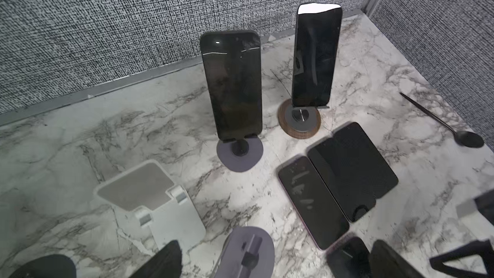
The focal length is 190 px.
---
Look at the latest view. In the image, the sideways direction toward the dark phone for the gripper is right.
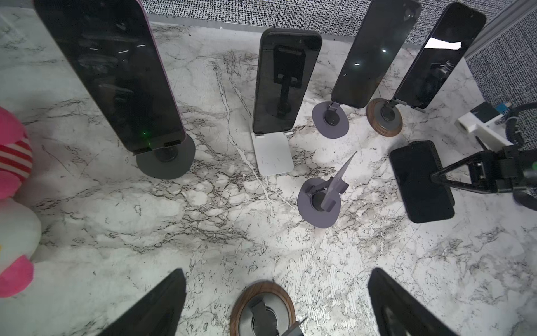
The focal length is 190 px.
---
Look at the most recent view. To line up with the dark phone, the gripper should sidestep right.
